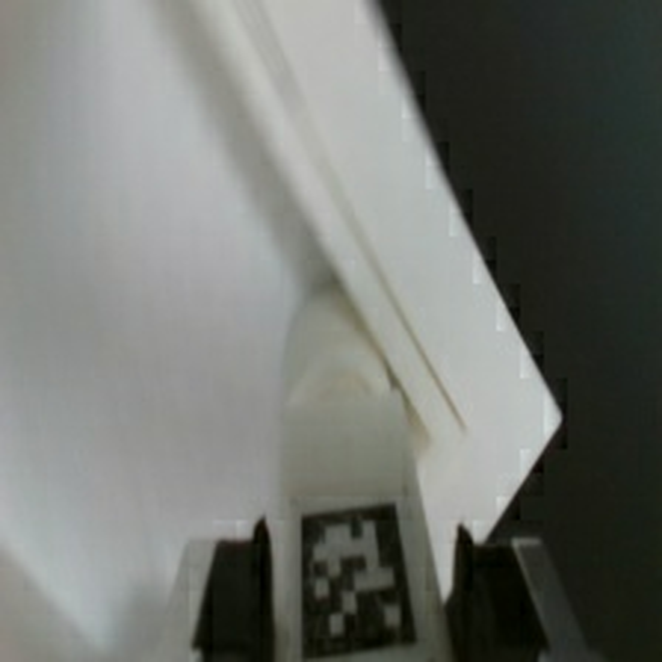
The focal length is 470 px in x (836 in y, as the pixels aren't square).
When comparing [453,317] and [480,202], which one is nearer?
[453,317]

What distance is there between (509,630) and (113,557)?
0.14 meters

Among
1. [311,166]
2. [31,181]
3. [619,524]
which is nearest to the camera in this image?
[311,166]

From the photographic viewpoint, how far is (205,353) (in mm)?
152

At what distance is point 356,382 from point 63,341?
94 mm

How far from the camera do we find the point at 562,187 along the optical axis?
0.15 meters

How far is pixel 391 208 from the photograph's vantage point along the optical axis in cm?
12.1

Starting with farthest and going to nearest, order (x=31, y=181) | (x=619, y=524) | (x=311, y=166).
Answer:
(x=619, y=524) > (x=31, y=181) > (x=311, y=166)

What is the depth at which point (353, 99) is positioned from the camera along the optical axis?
0.11 meters

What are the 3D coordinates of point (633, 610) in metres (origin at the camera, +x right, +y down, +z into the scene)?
(0.121, 0.065, 0.190)

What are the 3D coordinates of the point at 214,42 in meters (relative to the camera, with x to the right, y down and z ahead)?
(-0.035, -0.045, 0.133)

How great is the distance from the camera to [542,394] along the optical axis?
0.444ft

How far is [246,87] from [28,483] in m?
0.11

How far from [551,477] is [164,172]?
0.482ft

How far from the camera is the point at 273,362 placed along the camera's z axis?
0.507ft

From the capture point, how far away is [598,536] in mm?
181

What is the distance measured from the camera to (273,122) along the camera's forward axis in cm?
11.5

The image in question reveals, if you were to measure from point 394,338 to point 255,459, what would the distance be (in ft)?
0.20

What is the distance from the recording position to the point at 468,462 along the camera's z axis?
13.8cm

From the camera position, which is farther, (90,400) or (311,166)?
(90,400)

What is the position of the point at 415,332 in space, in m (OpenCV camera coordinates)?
(0.022, 0.001, 0.129)

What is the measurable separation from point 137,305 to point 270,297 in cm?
4.2

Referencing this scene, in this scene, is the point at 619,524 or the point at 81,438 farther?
the point at 619,524
